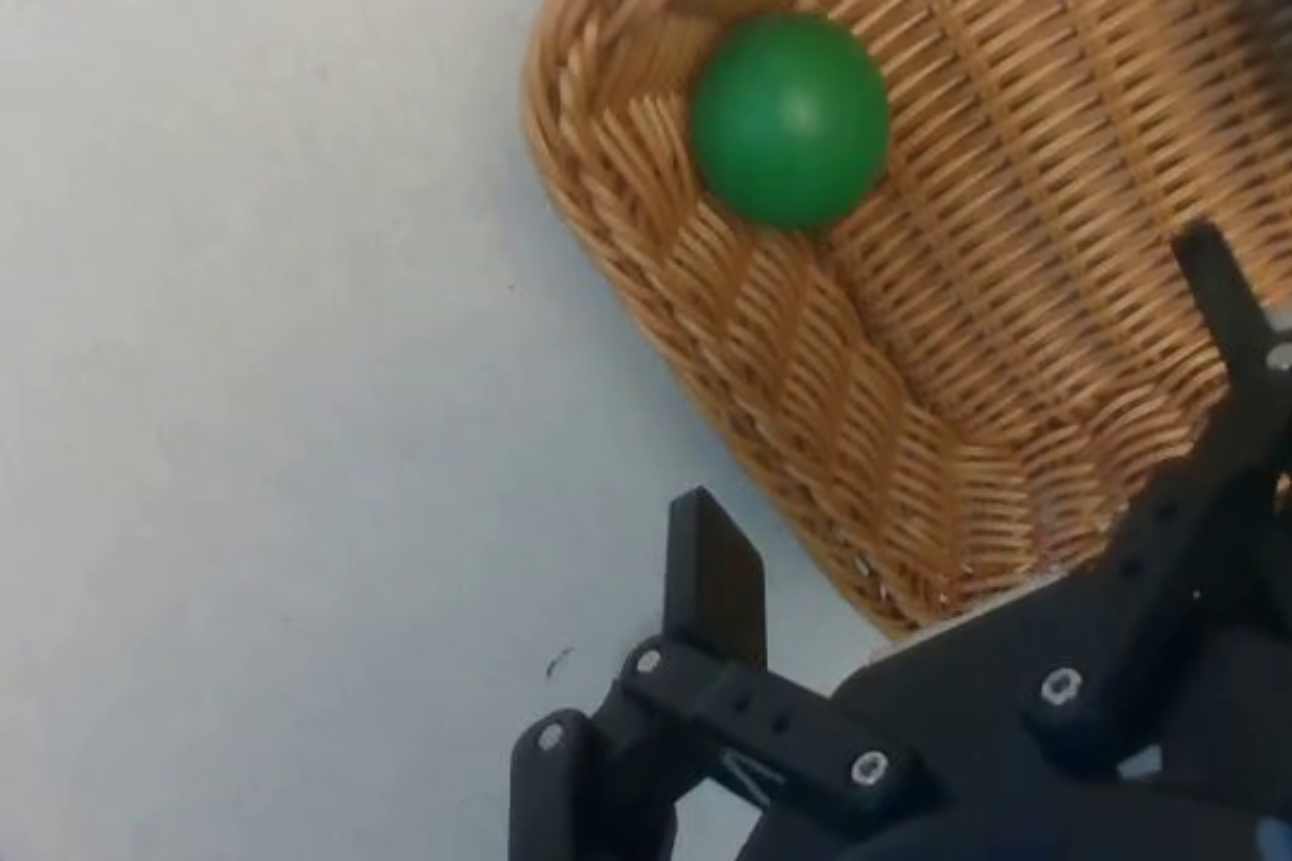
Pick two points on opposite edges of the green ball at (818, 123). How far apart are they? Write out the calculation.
Actual span ≈ 4.3 cm
Opposite edges: (691, 118), (888, 127)
Apparent span = √((888 - 691)² + (127 - 118)²) = 197 px
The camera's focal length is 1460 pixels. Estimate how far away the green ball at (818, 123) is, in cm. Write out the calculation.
Depth = focal length · actual span / apparent span = 1460 · 4.3 / 197 = 31.9 cm
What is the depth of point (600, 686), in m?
0.471
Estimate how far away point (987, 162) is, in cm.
34.5
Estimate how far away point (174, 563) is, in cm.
44.8
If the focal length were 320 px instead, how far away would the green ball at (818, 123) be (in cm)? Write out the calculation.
Depth = focal length · actual span / apparent span = 320 · 4.3 / 197 = 7.0 cm
